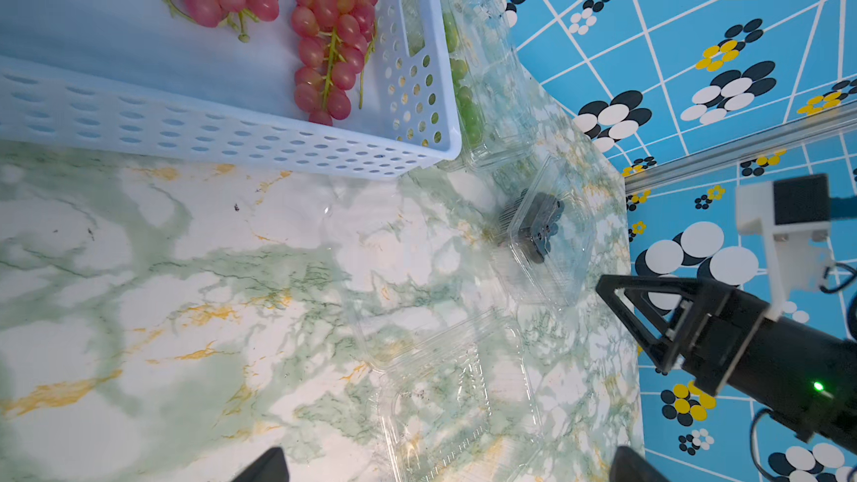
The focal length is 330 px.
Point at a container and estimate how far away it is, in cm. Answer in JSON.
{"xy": [546, 222], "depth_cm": 42.3}
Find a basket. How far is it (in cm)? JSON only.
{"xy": [77, 89], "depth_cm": 12.2}
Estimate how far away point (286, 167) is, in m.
0.236
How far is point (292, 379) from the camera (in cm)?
23.4
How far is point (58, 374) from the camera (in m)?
0.162
